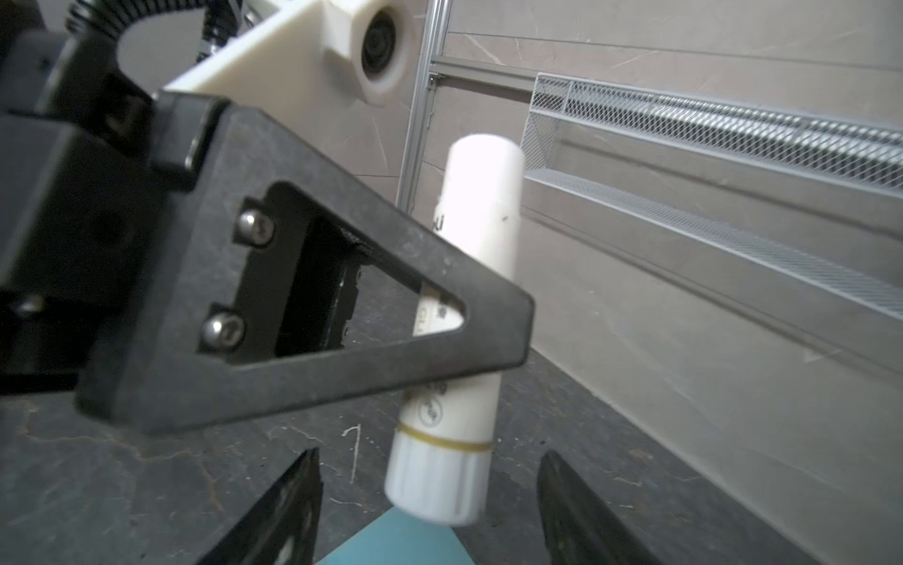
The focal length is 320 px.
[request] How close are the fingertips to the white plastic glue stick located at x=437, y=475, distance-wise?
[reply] 2.5 centimeters
